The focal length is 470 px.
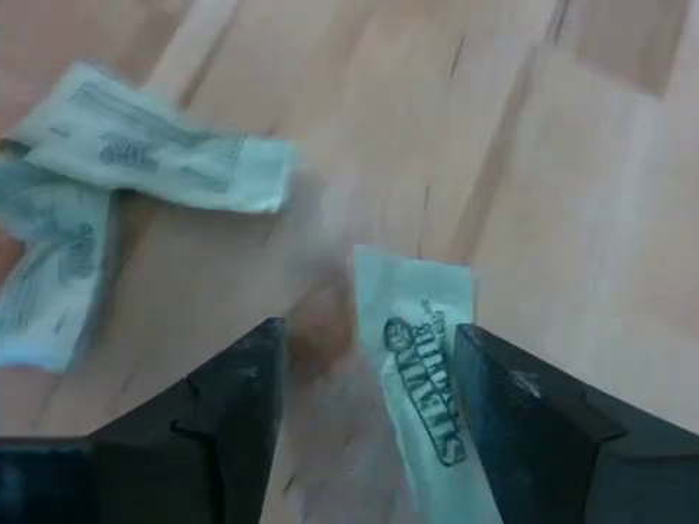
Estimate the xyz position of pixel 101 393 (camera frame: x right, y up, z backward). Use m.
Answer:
(-0.054, -0.029, -0.101)

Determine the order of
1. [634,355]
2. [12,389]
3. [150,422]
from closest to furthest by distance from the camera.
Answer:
[150,422]
[12,389]
[634,355]

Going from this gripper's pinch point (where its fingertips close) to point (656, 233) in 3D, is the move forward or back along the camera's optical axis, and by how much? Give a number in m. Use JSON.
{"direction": "forward", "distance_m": 0.019}

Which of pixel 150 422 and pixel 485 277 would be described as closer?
pixel 150 422

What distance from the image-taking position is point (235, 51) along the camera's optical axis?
122 millimetres

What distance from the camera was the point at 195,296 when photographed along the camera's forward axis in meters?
0.108

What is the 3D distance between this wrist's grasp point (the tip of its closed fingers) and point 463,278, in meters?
0.026

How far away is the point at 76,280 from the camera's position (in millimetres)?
102

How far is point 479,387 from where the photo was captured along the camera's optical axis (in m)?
0.097

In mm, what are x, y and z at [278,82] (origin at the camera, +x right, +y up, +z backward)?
(-18, 47, -122)

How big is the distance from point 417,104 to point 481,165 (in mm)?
23

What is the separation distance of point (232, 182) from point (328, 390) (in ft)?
0.174

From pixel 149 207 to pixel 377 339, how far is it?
0.062 metres

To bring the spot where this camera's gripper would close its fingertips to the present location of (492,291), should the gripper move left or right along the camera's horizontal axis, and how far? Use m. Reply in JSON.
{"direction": "right", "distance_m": 0.029}

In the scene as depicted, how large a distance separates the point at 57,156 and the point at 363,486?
0.330 feet

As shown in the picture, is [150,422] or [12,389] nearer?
[150,422]

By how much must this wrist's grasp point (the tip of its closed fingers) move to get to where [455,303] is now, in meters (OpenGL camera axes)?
(0.018, 0.010, 0.000)

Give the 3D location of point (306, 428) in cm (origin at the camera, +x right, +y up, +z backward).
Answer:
(-1.0, -3.7, -10.5)

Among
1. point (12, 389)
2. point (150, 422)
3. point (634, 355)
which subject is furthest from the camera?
point (634, 355)

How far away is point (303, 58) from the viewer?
0.124 meters

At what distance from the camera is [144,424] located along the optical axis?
61 mm

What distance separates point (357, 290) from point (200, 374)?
45mm

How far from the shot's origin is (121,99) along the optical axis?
111 mm

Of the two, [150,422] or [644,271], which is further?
[644,271]

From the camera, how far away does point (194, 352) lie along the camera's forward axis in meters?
0.105

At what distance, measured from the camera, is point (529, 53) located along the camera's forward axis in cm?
13.5

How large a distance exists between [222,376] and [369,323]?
0.041m
